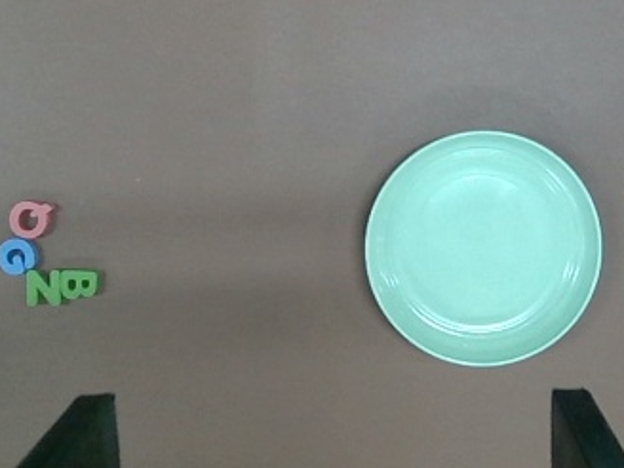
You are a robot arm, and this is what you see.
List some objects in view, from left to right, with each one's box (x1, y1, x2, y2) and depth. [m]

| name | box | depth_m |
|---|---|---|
| green letter | [27, 270, 61, 306] | 0.633 |
| green letter | [53, 270, 101, 301] | 0.634 |
| mint green plate | [365, 131, 601, 365] | 0.634 |

